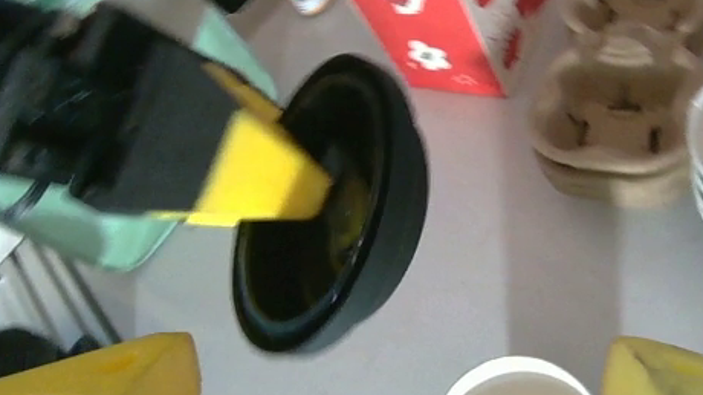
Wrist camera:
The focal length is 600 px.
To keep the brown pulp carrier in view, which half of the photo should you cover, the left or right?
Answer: left
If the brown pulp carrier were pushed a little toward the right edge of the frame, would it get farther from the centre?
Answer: yes
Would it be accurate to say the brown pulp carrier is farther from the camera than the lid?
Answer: yes
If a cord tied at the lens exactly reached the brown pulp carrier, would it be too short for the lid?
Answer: no
